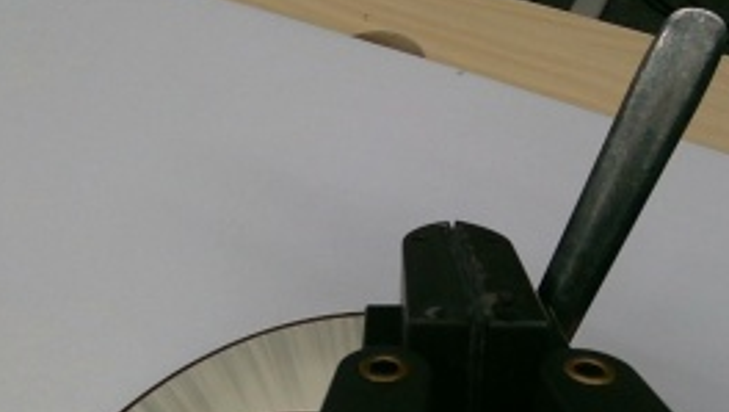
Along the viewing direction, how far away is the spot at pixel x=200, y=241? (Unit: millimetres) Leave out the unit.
225

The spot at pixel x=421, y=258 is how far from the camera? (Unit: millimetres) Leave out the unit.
96

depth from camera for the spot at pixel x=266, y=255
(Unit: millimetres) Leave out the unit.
220

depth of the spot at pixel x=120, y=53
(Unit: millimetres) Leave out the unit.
296

